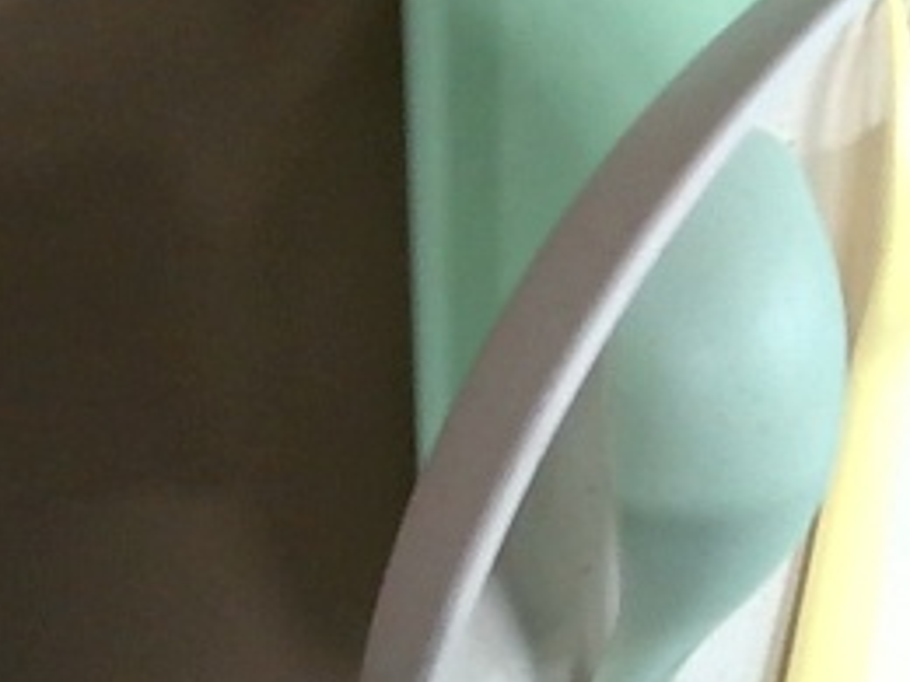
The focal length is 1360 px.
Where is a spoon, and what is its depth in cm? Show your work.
Location: (722, 358)
Opposite edges: (612, 479), (818, 499)
Apparent span = sqrt((818 - 612)^2 + (499 - 479)^2) = 207 px
Real span: about 2.7 cm
Depth = focal length * real span / apparent span = 1360 * 2.7 / 207 = 17.7 cm
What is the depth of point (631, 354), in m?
0.17
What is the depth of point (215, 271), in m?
0.22
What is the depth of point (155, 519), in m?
0.23
